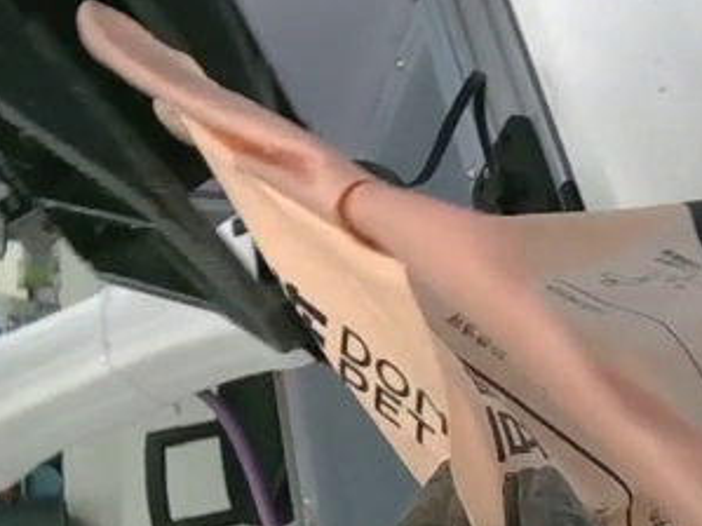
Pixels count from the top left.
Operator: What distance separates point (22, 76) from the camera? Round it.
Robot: That's 0.23 meters.
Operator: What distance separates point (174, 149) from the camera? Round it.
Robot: That's 0.24 meters.
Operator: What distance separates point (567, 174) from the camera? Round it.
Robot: That's 0.52 meters.
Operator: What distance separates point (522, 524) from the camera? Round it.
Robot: That's 0.10 meters.
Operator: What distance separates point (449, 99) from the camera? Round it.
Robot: That's 0.67 meters.
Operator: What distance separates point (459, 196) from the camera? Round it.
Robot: That's 0.65 meters.
